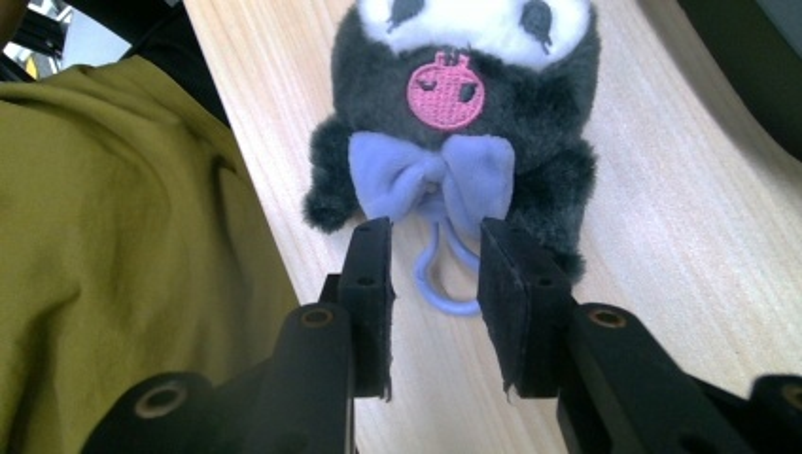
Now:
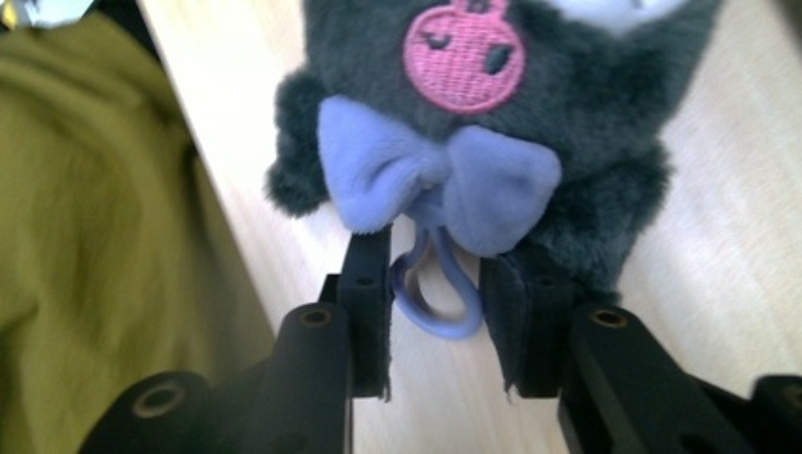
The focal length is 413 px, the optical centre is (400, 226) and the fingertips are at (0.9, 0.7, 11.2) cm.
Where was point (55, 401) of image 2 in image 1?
[85, 382]
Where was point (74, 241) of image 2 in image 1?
[113, 237]
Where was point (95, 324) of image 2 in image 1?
[126, 310]
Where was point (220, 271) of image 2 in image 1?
[239, 260]
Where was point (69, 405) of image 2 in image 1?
[97, 385]
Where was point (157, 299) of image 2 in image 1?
[182, 288]
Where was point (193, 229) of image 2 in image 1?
[217, 225]
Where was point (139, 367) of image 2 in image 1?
[161, 351]
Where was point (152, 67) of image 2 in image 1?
[185, 96]
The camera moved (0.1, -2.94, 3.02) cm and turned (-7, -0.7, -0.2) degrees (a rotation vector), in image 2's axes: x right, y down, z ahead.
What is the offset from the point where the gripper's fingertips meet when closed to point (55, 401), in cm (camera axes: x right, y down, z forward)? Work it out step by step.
In image 1: (85, 382)
Lens distortion: small
With the camera's turn undone = (85, 382) rotated by (7, 0.7, 0.2) degrees = (104, 324)
Parallax in y = 324 - 401 = -77 px
Pixels from centre = 324 - 226 = 98 px
Depth = (focal length * move down - pixels from centre * move ahead) / parallax = (413 * (-2.94) - 98 * 3.02) / (-77) = (-1214.22 - 295.96) / (-77) = -1510.18 / (-77) = 19.6 cm
Right of the camera: about -16.5 cm
Down from the camera: about 8.4 cm
Offset = (right, down, depth) - fingertips = (-16.5, 8.4, 19.6) - (0.9, 0.7, 11.2) = (-17.4, 7.7, 8.4) cm
If I closed now, would that point be between the fingertips? no
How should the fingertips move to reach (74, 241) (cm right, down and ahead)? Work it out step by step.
In image 1: (113, 237)
Lens distortion: small
With the camera's turn undone = (113, 237) rotated by (7, 0.7, 0.2) degrees = (119, 186)
Parallax in y = 186 - 241 = -55 px
Pixels from centre = 186 - 226 = -40 px
Depth = (focal length * move down - pixels from centre * move ahead) / parallax = (413 * (-2.94) - (-40) * 3.02) / (-55) = (-1214.22 - (-120.8)) / (-55) = -1093.42 / (-55) = 19.9 cm
Right of the camera: about -15.9 cm
Down from the camera: about 0.7 cm
Offset = (right, down, depth) - fingertips = (-15.9, 0.7, 19.9) - (0.9, 0.7, 11.2) = (-16.8, 0.0, 8.7) cm
If I closed now, would that point be between the fingertips? no
